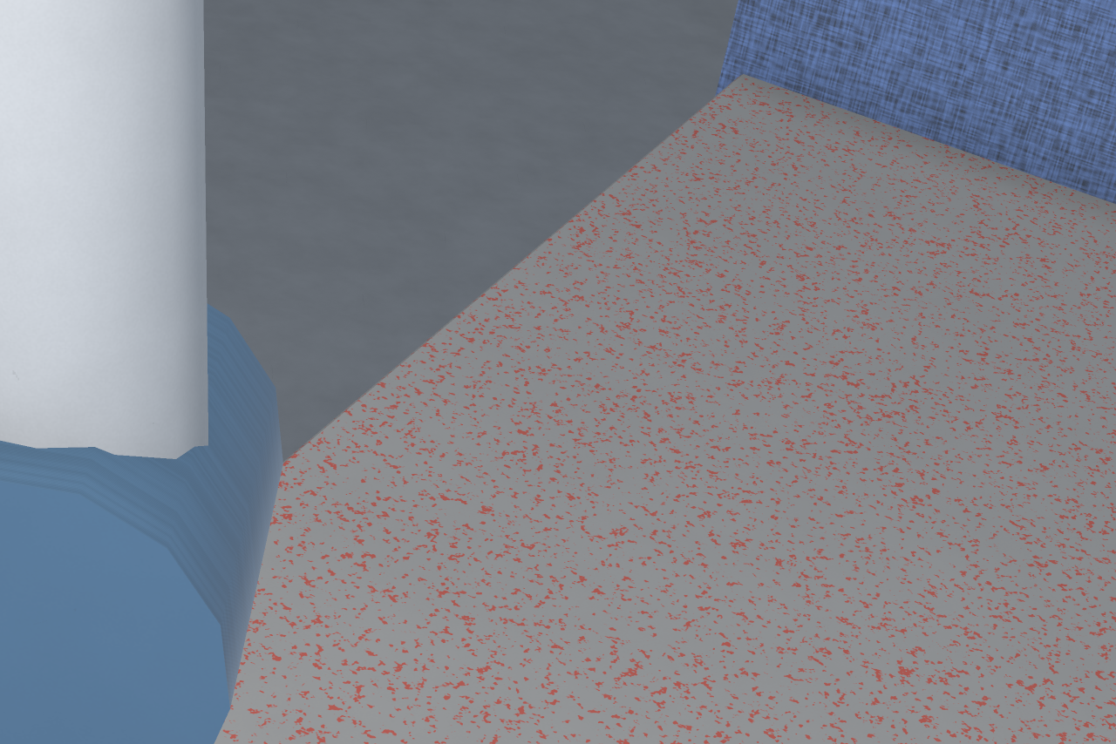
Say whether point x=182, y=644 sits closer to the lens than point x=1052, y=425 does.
yes

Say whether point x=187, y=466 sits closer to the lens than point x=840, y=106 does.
yes

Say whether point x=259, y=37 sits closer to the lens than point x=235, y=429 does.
no

